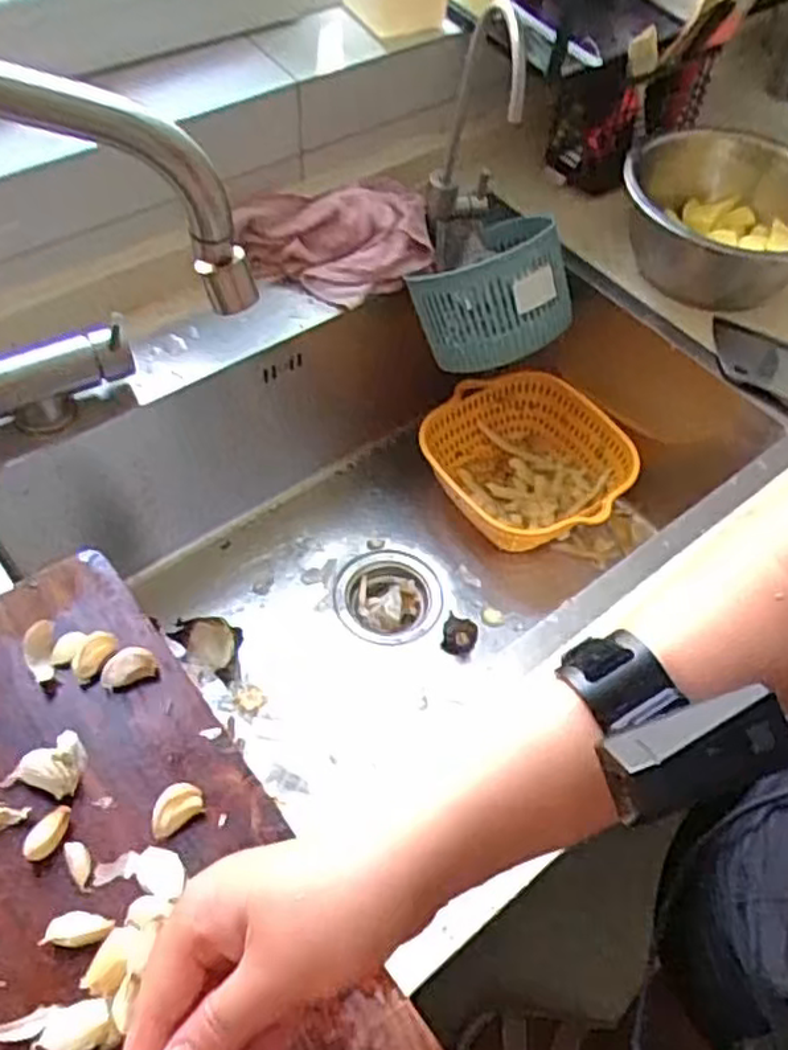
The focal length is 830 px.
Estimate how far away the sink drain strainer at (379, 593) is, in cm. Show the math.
Opposite edges: (331, 596), (444, 596)
Actual span ≈ 11.7 cm
Span in the image = 444 − 331 = 113 px
Depth = focal length × actual span ÷ span in the image = 830 × 11.7 ÷ 113 = 85.9 cm
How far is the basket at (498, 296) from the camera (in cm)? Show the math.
Opposite edges: (418, 322), (565, 269)
Actual span ≈ 15.1 cm
Span in the image = √((565 − 418)² + (322 − 269)²) = 156 px
Depth = focal length × actual span ÷ span in the image = 830 × 15.1 ÷ 156 = 80.3 cm
